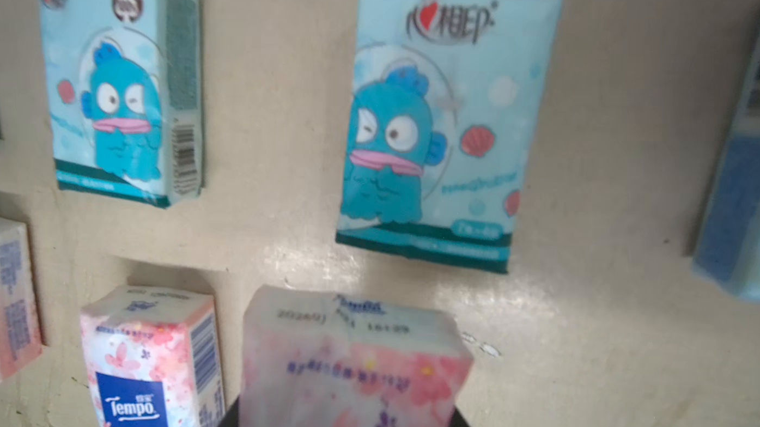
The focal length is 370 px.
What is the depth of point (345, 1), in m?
0.13
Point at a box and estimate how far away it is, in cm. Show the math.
Position in the image: (121, 23)
Endpoints: (47, 95), (198, 87)
Apparent size = √((198 − 47)² + (95 − 87)²) = 151 px
Real size ≈ 5.4 cm
Distance from the camera = focal length × real size ÷ apparent size = 370 × 5.4 ÷ 151 = 13.2 cm
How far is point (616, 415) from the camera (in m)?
0.14
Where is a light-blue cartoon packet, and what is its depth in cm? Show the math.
Position in the image: (451, 48)
Endpoints: (352, 103), (533, 132)
Apparent size = √((533 − 352)² + (132 − 103)²) = 183 px
Real size ≈ 5.0 cm
Distance from the camera = focal length × real size ÷ apparent size = 370 × 5.0 ÷ 183 = 10.1 cm
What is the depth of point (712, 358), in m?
0.12
